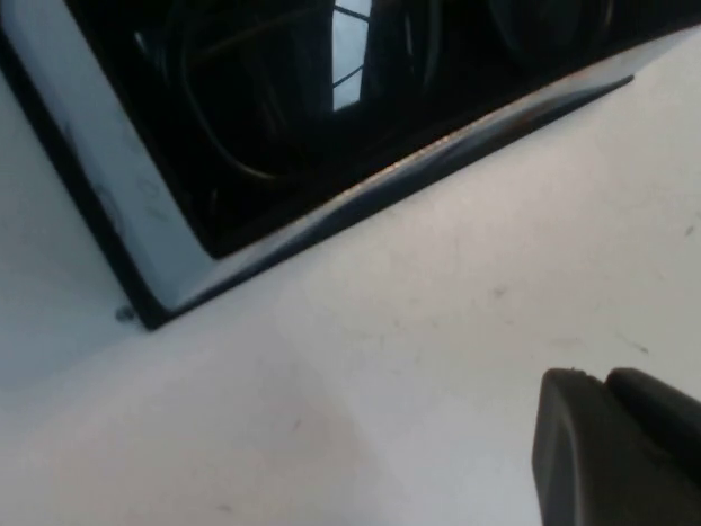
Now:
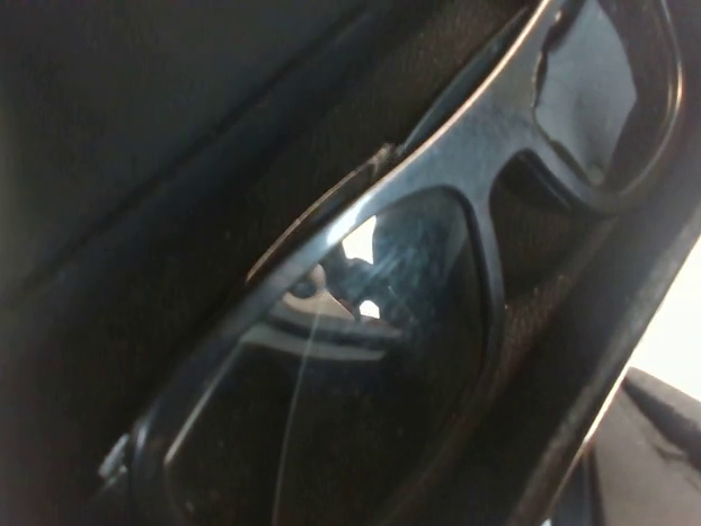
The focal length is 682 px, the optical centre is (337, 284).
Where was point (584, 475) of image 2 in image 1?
on the gripper
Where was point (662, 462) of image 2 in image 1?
on the gripper
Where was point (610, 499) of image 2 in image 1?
on the gripper
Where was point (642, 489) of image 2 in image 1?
on the gripper
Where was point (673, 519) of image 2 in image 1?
on the gripper
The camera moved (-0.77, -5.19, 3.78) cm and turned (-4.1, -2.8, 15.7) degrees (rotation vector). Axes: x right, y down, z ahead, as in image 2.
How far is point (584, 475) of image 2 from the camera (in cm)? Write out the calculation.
In image 1: it moves with the camera, so can't triangulate
Depth ≈ 7.1 cm
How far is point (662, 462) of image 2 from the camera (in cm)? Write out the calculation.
In image 1: it moves with the camera, so can't triangulate
Depth ≈ 7.5 cm
